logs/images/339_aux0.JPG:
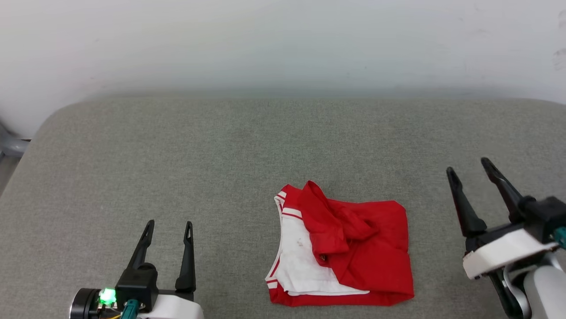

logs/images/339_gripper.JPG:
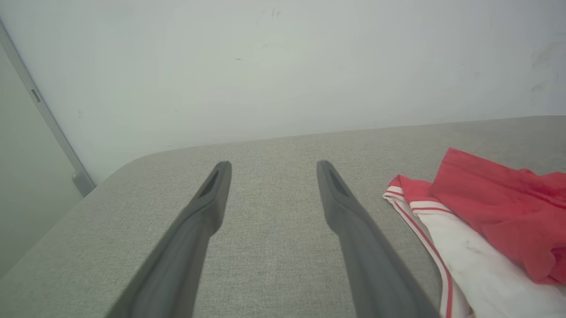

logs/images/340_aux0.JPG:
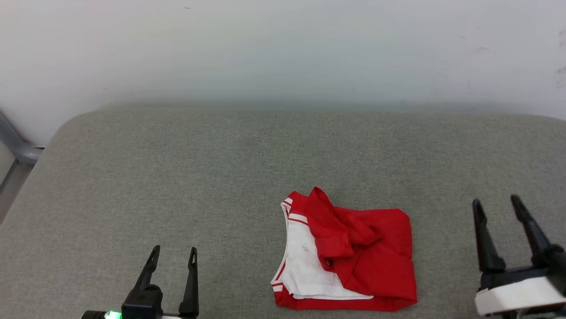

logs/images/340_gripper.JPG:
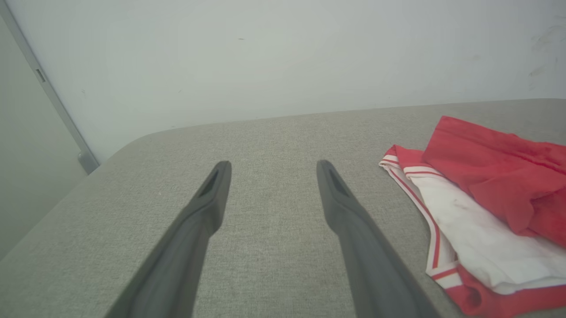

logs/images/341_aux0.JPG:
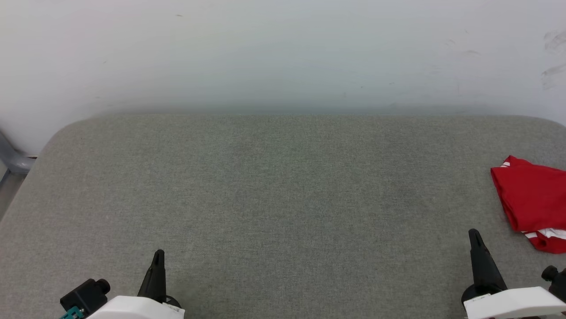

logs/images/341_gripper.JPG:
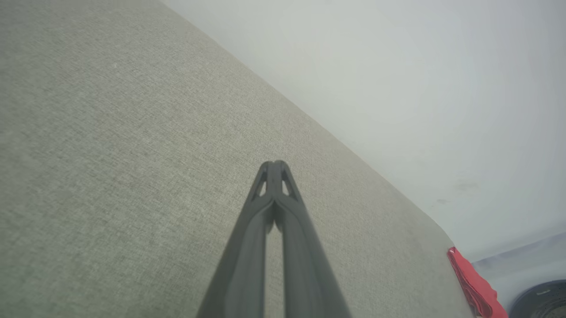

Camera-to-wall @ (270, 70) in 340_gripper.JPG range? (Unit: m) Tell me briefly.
Approximately 0.614 metres.
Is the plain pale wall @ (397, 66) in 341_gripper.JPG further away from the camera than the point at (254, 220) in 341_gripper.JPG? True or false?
True.
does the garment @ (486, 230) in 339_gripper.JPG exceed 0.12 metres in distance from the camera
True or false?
True.
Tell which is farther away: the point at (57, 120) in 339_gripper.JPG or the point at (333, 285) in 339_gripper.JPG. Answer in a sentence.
It would be the point at (57, 120) in 339_gripper.JPG.
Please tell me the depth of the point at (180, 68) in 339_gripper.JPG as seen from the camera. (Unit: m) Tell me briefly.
Approximately 0.583 metres.
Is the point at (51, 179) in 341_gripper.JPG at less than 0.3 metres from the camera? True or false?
True.
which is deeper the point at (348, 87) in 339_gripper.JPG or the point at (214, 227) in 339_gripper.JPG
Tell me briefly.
the point at (348, 87) in 339_gripper.JPG
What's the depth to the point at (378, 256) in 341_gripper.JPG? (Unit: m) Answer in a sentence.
The depth is 0.300 metres.
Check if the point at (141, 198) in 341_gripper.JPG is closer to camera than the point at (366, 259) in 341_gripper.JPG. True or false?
True.
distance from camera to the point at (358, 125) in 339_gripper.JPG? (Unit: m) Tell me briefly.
Maybe 0.658 metres.
